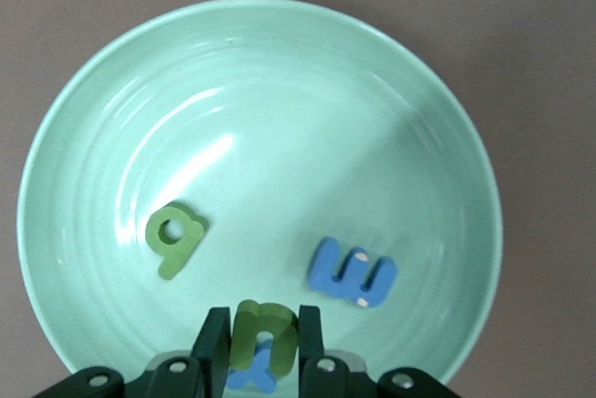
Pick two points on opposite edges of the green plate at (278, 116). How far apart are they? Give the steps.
Physical size ≈ 19.0 cm
Edges: (21, 188), (496, 189)
Apparent size = √((496 - 21)² + (189 - 188)²) = 475 px
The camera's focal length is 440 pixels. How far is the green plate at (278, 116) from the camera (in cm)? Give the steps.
Depth = focal length · physical size / apparent size = 440 · 19.0 / 475 = 17.6 cm
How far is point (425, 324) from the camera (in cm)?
20.2
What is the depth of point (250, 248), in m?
0.206
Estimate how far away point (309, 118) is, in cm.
19.3
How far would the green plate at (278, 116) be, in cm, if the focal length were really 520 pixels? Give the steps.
Depth = focal length · physical size / apparent size = 520 · 19.0 / 475 = 20.8 cm
